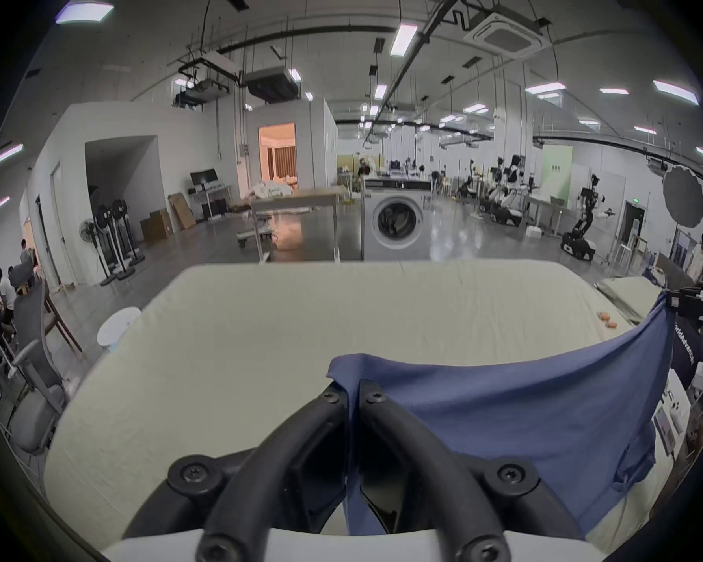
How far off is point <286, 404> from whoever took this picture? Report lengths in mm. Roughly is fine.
approx. 365mm

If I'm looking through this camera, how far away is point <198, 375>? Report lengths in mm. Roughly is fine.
approx. 398mm

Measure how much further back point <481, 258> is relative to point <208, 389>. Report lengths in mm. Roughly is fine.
approx. 2095mm

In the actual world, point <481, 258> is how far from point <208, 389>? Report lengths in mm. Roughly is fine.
approx. 2882mm

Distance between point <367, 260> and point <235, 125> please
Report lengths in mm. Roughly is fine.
approx. 5883mm

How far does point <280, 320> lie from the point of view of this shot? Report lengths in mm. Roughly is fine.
approx. 584mm

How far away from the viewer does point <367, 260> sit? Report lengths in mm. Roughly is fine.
approx. 2059mm

